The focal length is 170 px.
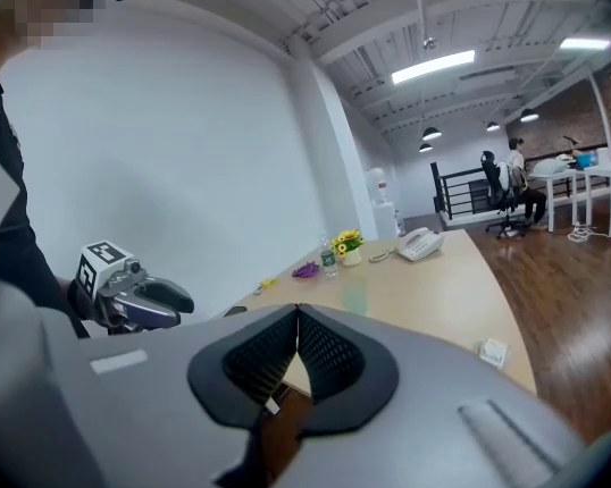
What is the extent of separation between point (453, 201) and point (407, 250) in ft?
13.62

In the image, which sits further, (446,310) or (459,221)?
(459,221)

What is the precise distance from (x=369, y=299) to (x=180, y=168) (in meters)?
0.95

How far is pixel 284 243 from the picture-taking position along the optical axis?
1119 millimetres

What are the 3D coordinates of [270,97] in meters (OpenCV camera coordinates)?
(-0.279, -1.189, 1.078)

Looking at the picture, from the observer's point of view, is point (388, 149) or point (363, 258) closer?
point (363, 258)

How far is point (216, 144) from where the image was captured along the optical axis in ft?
2.46

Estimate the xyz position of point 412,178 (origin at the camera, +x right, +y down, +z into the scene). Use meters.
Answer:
(3.714, -2.155, 5.072)

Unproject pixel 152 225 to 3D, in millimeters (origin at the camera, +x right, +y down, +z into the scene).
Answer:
(-605, -58, 538)

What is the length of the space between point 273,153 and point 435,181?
13.748 feet

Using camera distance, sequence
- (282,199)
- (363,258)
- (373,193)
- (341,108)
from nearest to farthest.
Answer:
(363,258) → (282,199) → (341,108) → (373,193)

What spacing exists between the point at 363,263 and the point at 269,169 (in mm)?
823

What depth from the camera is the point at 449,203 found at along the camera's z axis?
2680 mm

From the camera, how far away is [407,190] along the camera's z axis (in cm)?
526.1

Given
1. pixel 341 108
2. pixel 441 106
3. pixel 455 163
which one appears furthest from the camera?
pixel 455 163

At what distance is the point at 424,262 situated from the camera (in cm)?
66.6

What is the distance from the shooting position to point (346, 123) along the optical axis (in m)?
1.63

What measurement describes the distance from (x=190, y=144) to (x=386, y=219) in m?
2.10

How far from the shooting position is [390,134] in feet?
16.08

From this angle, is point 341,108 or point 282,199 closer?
point 282,199

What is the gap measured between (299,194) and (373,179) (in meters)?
1.22

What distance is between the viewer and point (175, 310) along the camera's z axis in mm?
192

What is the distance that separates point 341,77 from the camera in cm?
207.5
